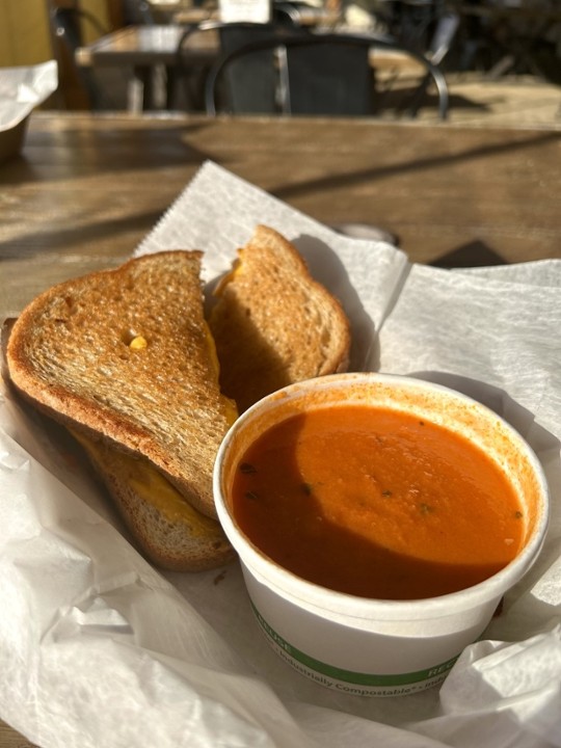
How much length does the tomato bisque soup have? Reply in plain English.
Approximately 0.102 m.
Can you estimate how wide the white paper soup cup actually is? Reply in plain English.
Around 0.106 m across.
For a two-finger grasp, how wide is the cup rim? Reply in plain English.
Looks like 0.102 m.
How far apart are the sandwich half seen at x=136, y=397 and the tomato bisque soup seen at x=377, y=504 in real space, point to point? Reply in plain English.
approx 0.117 m
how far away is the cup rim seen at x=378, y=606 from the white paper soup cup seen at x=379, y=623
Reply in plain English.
I get 0.009 m.
